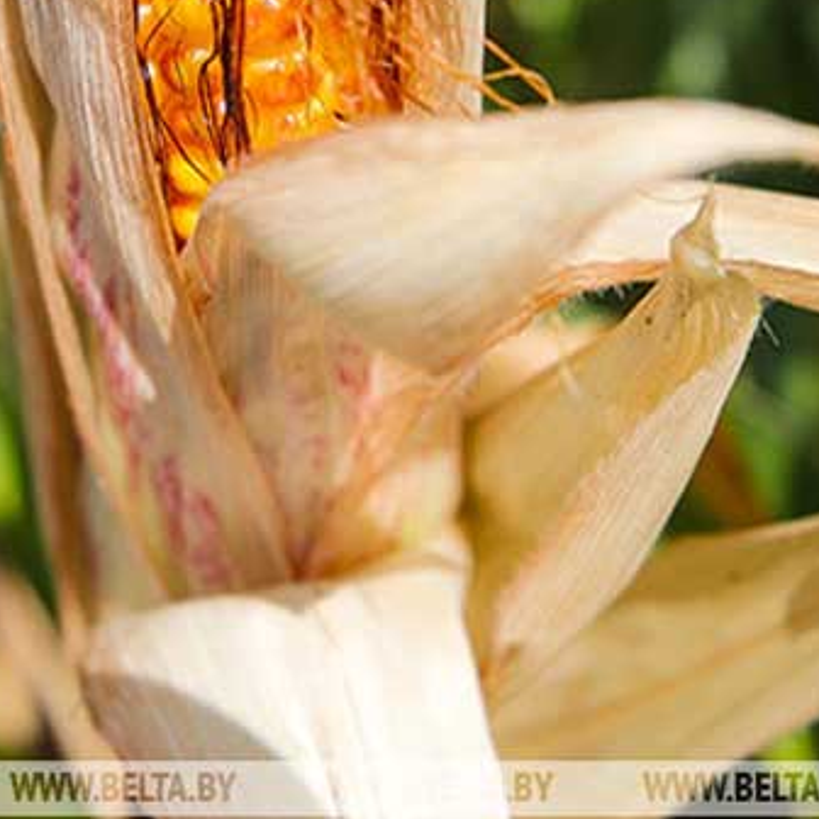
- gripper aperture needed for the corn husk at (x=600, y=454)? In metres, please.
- around 0.033 metres
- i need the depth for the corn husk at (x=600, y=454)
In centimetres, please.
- around 52.9 centimetres
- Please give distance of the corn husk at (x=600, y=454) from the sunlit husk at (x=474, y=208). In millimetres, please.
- around 93 millimetres
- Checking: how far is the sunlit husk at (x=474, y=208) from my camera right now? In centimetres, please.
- around 45.0 centimetres
